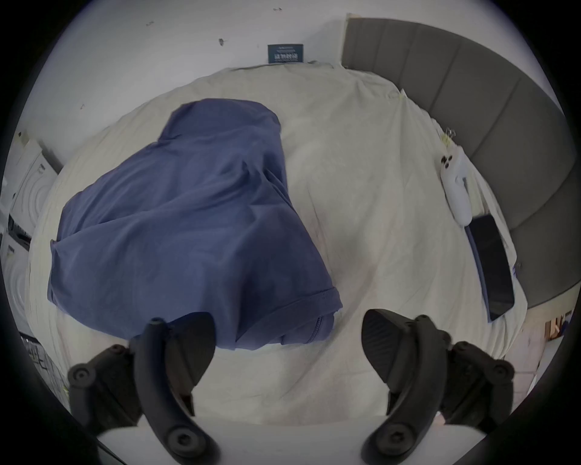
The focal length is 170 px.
Q: When you look at this picture and think about how far things are from the camera, which would you say is nearer, pixel (401, 210) or pixel (261, 360)?
A: That's pixel (261, 360).
Q: Need depth of pixel (172, 137) from the camera. In mm, please.
A: About 210 mm.
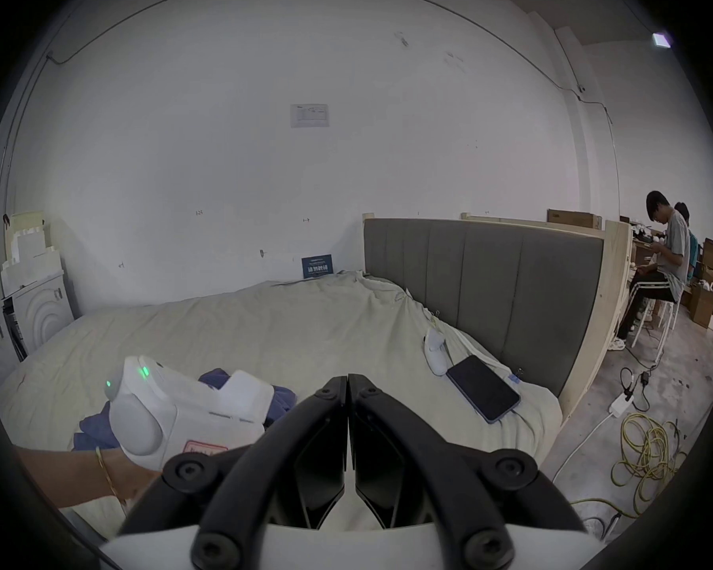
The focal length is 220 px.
Q: When you look at this picture and think about how far things are from the camera, which would you say is nearer, pixel (250, 106) or the dark phone @ (484, 389)?
A: That's the dark phone @ (484, 389).
Q: Need depth of pixel (329, 205) from the camera. In mm, please.
A: About 1231 mm.
